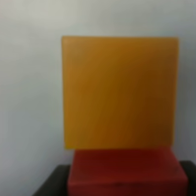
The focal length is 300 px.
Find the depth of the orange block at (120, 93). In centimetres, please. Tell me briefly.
Close to 10.6 centimeters.
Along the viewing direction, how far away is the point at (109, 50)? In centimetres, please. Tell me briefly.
Maybe 10.3 centimeters.
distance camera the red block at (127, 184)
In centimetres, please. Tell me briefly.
10.6 centimeters or so.
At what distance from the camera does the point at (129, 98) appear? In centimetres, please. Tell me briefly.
I'd say 10.7 centimeters.
